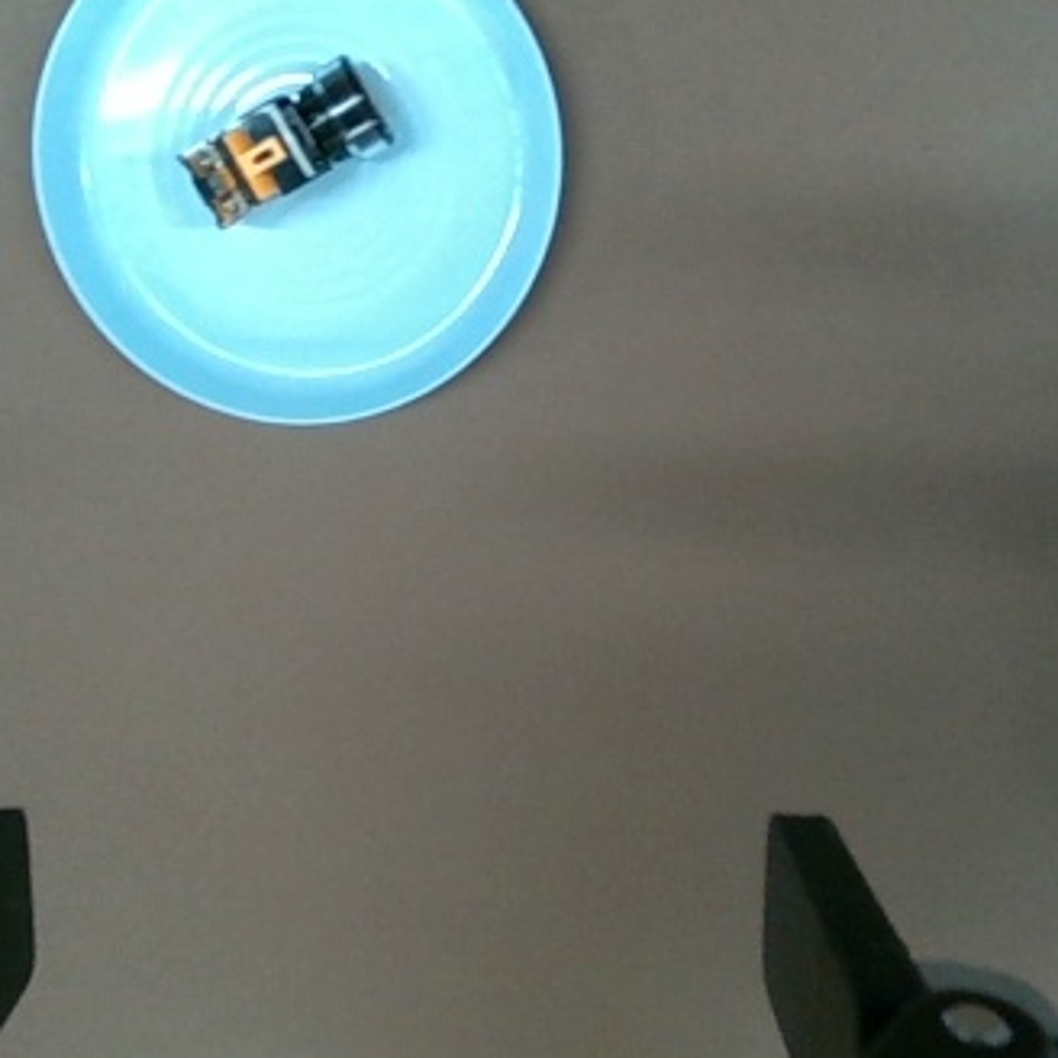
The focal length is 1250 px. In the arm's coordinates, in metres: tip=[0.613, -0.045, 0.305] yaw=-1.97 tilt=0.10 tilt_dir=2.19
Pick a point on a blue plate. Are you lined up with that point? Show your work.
Blue plate: at (356, 291)
Going straight down, the gripper lands at: (492, 435)
Error right in the picture: about -0.048 m
Error up in the picture: about 0.055 m
Picture right, in the arm's axes = (cos(yaw), sin(yaw)) = (cos(-1.97), sin(-1.97)) = (-0.389, -0.921)
Picture up, in the arm's axes = (-sin(yaw), cos(yaw)) = (0.921, -0.389)
Move = error right * picture right + error up * picture up = -0.048 * (-0.389, -0.921) + 0.055 * (0.921, -0.389) = (0.069, 0.023) m
Target = tip + move = (0.613, -0.045) + (0.069, 0.023) = (0.682, -0.022) m
Length of the move = sqrt(0.069^2 + 0.023^2) = 0.073 m
Lined up (within 0.02 m)? 0.073 >= 0.02, so no
